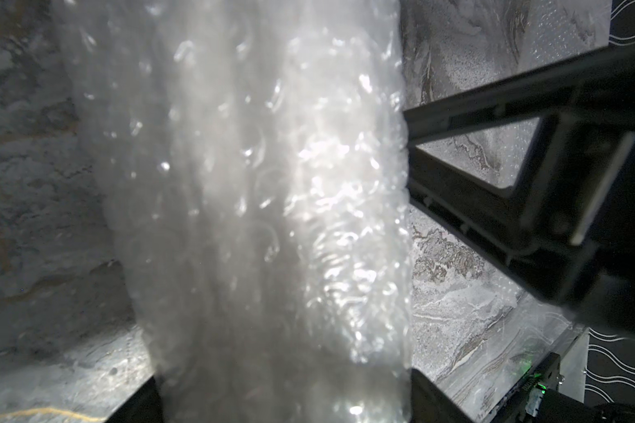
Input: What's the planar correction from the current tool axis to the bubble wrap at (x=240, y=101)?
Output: Left: 10 millimetres, then up: 85 millimetres
